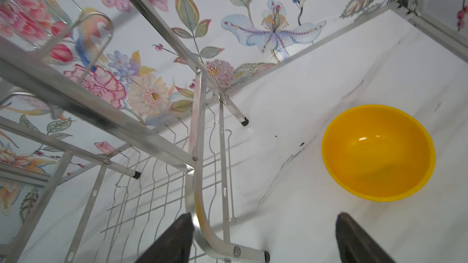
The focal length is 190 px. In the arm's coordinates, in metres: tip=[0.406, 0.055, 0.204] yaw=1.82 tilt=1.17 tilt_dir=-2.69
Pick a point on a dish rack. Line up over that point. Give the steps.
Dish rack: pixel (154, 152)
Spot straight below the gripper: (327, 252)
Error right in the image ~ -0.096 m
Error up in the image ~ 0.057 m
Image right, in the arm's axes = (cos(yaw), sin(yaw)) = (cos(1.82), sin(1.82)) = (-0.247, 0.969)
Image up, in the arm's axes = (-sin(yaw), cos(yaw)) = (-0.969, -0.247)
Move = error right * image right + error up * image up = -0.096 * (-0.247, 0.969) + 0.057 * (-0.969, -0.247) = (-0.032, -0.107) m
New position = tip + move = (0.406, 0.055) + (-0.032, -0.107) = (0.374, -0.052) m
Distance to move = sqrt((-0.032)**2 + (-0.107)**2) = 0.112 m
Lined up to begin with (within 0.02 m)? 0.112 >= 0.02, so no
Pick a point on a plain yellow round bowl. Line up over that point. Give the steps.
Plain yellow round bowl: pixel (379, 156)
Spot straight below the gripper: (327, 252)
Error right in the image ~ 0.091 m
Error up in the image ~ 0.095 m
Image right, in the arm's axes = (cos(yaw), sin(yaw)) = (cos(1.82), sin(1.82)) = (-0.247, 0.969)
Image up, in the arm's axes = (-sin(yaw), cos(yaw)) = (-0.969, -0.247)
Move = error right * image right + error up * image up = 0.091 * (-0.247, 0.969) + 0.095 * (-0.969, -0.247) = (-0.115, 0.065) m
New position = tip + move = (0.406, 0.055) + (-0.115, 0.065) = (0.291, 0.120) m
Distance to move = sqrt((-0.115)**2 + 0.065**2) = 0.132 m
Lined up to begin with (within 0.02 m)? 0.132 >= 0.02, so no
